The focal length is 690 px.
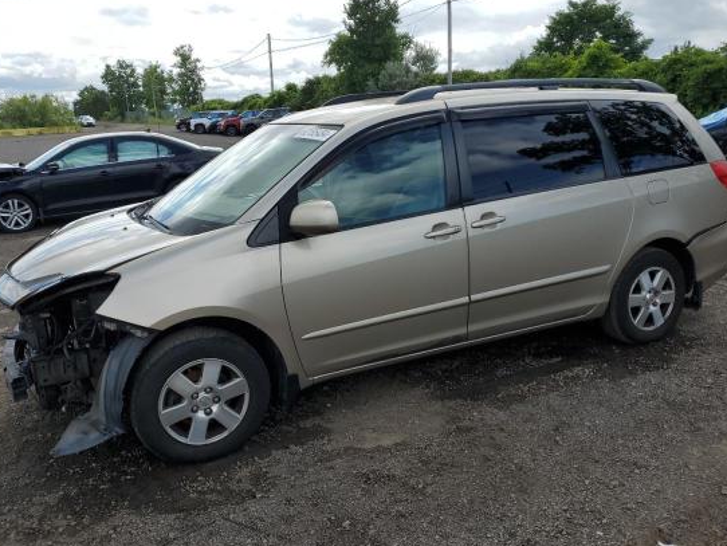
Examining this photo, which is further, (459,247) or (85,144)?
(85,144)

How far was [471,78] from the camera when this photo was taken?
36006 millimetres

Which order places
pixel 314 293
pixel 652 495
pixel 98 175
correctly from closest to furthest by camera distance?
pixel 652 495
pixel 314 293
pixel 98 175

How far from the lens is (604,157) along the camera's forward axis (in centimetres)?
440

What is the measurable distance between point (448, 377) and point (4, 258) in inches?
273

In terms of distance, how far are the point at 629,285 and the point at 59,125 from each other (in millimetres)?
73833

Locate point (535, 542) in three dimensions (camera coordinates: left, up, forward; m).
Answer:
(-0.69, -1.08, 2.73)

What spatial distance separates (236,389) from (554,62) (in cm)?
3129

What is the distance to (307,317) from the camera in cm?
355

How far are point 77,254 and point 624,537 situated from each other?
2.96 metres

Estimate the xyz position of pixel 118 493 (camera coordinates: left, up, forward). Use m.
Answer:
(1.16, -1.04, 3.24)

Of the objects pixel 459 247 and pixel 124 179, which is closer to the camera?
pixel 459 247

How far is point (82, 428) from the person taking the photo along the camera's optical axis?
3337mm

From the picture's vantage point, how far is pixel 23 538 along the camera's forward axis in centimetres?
293

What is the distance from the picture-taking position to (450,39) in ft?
117

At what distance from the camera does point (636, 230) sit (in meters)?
4.39

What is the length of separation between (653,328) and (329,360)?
2377mm

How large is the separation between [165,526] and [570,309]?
8.96ft

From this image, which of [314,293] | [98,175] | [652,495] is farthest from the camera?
[98,175]

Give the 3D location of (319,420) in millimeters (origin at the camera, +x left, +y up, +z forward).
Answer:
(247, -837, 3882)

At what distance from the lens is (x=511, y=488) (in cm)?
310

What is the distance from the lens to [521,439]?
354 centimetres

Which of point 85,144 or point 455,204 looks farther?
point 85,144
